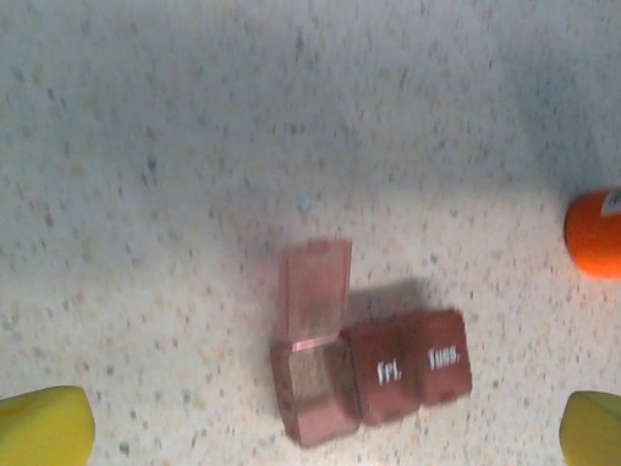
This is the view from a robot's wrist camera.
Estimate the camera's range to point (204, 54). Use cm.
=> 19.5cm.
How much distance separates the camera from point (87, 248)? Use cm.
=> 17.2cm.
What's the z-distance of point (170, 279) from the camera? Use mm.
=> 182mm.
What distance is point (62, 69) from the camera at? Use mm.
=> 174mm.
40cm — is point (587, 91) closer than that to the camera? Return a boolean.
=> True
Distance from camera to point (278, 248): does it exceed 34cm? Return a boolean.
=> False
